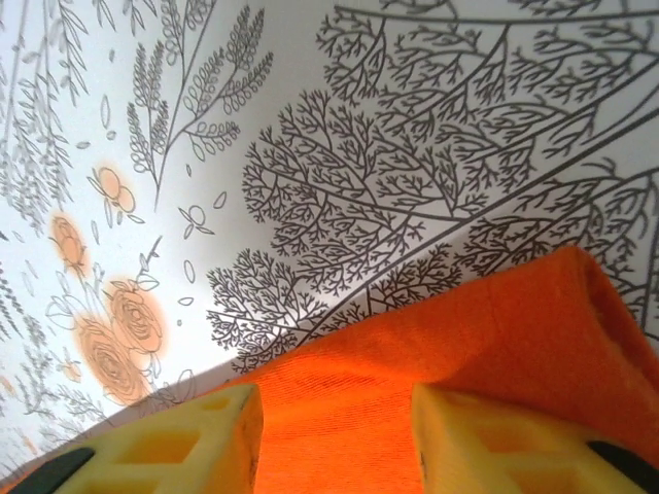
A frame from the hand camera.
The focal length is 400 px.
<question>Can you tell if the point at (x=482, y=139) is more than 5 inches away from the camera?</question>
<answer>no</answer>
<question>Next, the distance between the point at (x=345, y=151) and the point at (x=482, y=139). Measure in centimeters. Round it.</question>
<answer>I'd say 3 centimeters.</answer>
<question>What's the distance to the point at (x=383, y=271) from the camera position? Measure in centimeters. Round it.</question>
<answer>It's 9 centimeters away.</answer>
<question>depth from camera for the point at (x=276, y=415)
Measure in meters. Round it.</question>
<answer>About 0.12 meters from the camera.</answer>
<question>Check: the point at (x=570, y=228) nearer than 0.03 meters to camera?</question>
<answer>no</answer>
